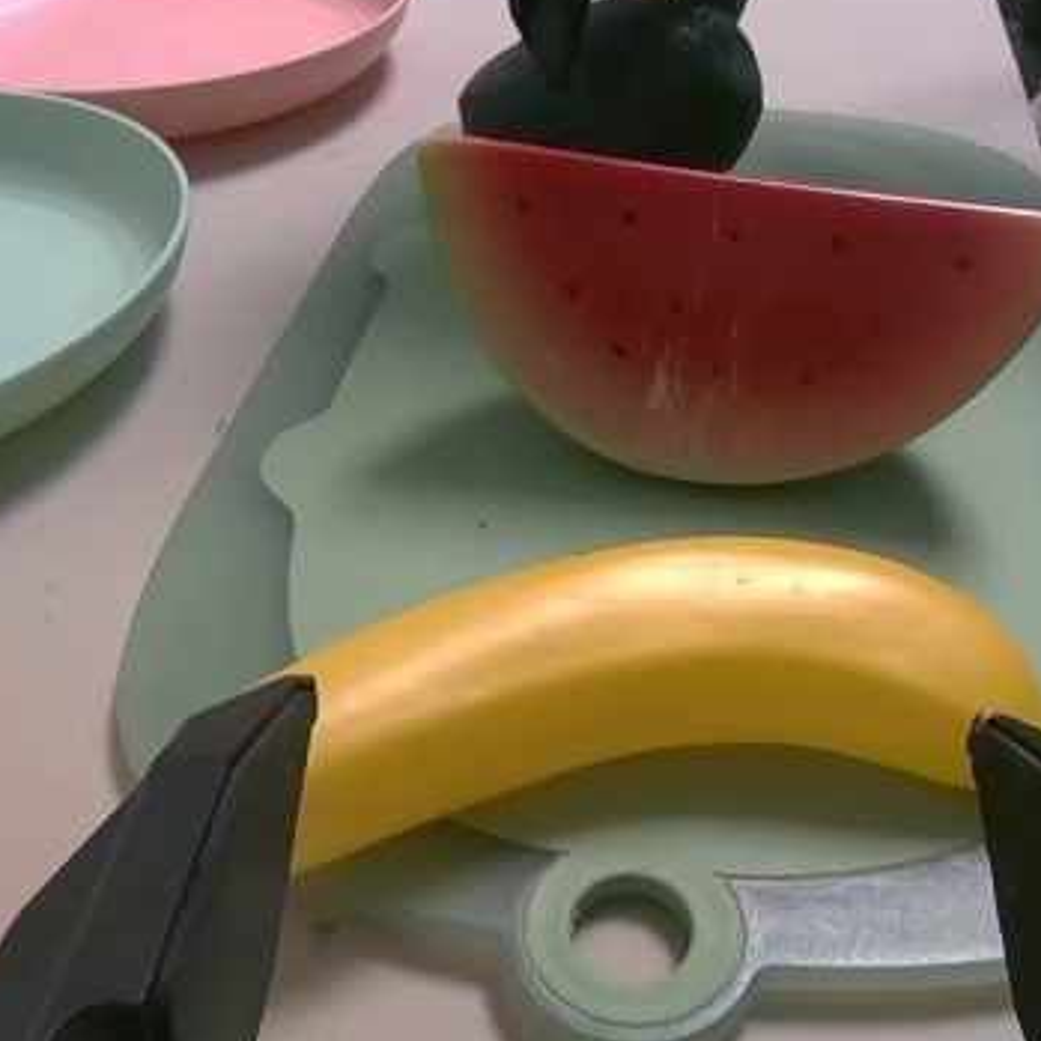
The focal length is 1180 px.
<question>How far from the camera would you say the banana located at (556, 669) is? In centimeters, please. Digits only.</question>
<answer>19</answer>
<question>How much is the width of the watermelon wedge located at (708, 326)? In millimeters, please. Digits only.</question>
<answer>61</answer>
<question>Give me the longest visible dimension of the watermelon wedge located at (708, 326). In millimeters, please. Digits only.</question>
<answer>114</answer>
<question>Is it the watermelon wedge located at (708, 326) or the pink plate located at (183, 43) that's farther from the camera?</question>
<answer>pink plate</answer>
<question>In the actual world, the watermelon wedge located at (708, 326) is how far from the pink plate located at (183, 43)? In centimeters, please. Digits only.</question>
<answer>32</answer>
